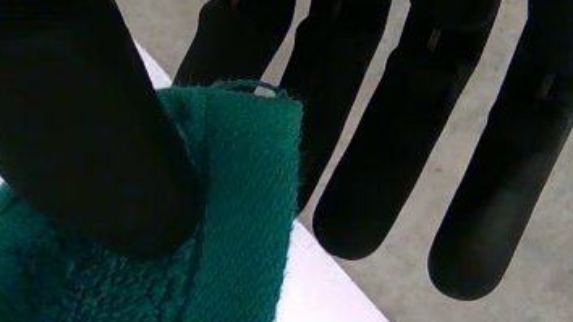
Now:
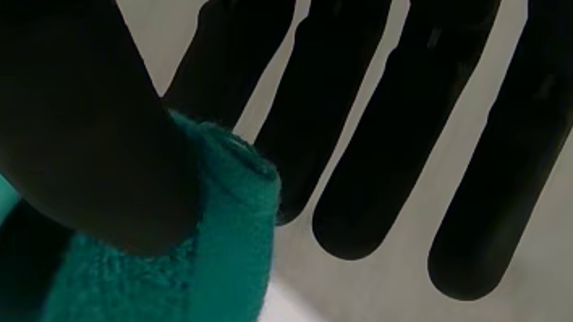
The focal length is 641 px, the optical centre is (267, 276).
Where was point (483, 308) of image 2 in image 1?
[543, 309]
